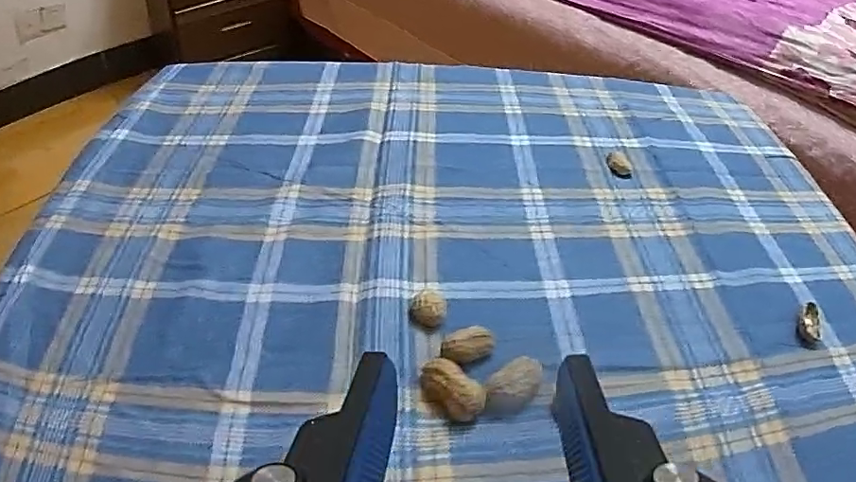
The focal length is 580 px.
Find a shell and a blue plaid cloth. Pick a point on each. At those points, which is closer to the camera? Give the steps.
Shell: pixel (451, 390), depth ≈ 23.2 cm
Blue plaid cloth: pixel (252, 228), depth ≈ 31.8 cm
Comparison: 23.2 < 31.8
Answer: shell
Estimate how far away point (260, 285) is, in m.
0.284
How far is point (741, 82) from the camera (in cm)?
83.7
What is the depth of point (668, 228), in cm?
35.4
